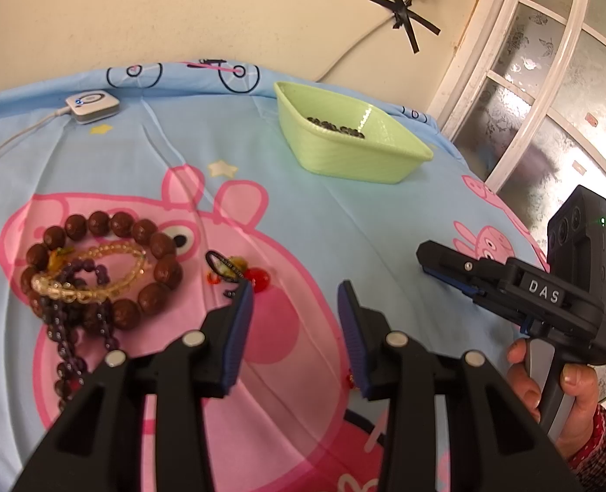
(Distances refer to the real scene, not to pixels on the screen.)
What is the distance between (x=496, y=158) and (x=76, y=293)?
0.808 metres

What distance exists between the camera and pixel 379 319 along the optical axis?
0.306 feet

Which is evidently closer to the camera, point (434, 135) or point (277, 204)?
point (277, 204)

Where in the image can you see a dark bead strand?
(336,128)

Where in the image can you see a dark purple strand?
(69, 342)

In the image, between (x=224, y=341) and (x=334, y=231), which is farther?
(x=334, y=231)

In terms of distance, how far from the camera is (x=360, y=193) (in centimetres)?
26.7

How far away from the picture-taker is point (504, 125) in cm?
50.1

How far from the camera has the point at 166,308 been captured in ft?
0.420

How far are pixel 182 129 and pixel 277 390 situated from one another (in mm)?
262

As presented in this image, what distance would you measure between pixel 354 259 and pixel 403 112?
506mm

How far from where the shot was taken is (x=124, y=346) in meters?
0.105

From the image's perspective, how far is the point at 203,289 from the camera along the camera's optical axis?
14.4 centimetres

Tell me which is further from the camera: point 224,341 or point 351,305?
point 351,305

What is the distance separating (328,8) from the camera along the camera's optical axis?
1.057 feet

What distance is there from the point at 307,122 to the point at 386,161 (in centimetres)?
9.5

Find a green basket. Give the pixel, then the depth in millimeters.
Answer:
(356, 155), 246 millimeters

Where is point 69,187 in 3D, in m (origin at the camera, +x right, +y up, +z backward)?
(-0.185, 0.042, -0.149)

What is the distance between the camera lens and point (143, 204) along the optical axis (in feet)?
0.550

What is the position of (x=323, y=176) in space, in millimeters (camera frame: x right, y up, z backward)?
(21, 71, -268)
